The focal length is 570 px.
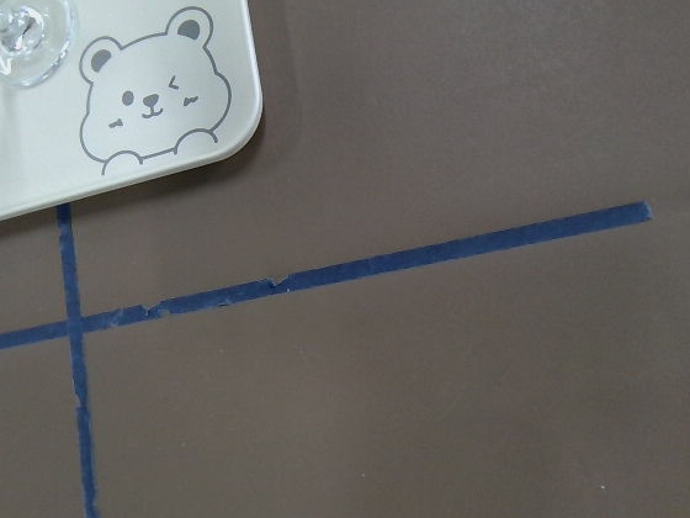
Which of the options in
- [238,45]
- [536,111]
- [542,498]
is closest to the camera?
[542,498]

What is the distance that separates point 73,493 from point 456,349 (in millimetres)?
240

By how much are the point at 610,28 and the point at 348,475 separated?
0.268 meters

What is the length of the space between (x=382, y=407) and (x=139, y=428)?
0.471ft

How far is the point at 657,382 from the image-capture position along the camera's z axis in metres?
0.267

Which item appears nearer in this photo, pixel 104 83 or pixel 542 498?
pixel 542 498

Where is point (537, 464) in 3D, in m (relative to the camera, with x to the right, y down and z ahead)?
(0.094, 0.100, 0.275)

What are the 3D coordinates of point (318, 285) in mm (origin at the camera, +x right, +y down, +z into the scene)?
(-15, 15, 314)

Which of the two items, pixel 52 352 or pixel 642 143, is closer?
pixel 642 143

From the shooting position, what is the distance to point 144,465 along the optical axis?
325 mm

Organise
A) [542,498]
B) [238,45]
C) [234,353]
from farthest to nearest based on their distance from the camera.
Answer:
[238,45]
[234,353]
[542,498]

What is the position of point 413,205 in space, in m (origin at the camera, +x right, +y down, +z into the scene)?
(0.037, -0.029, 0.307)

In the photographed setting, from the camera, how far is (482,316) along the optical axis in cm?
29.1

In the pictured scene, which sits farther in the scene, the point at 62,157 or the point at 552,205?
the point at 62,157

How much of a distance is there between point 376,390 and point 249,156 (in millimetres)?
152

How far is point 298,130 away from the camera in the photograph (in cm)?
32.8

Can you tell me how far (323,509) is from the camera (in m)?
0.298

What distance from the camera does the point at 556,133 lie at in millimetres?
293

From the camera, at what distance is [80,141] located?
0.362 metres

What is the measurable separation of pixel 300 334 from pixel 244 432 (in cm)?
6.2

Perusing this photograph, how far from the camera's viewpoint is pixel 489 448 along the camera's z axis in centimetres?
28.2

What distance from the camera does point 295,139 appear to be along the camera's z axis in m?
0.328

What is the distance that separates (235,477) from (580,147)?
253 mm
